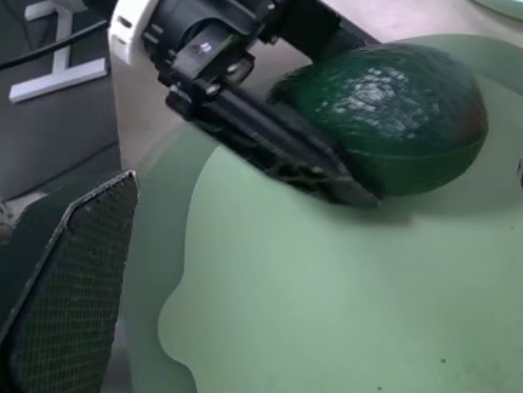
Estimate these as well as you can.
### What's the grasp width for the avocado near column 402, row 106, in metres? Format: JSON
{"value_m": 0.062}

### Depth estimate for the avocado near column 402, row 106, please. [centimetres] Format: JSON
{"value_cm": 19.5}

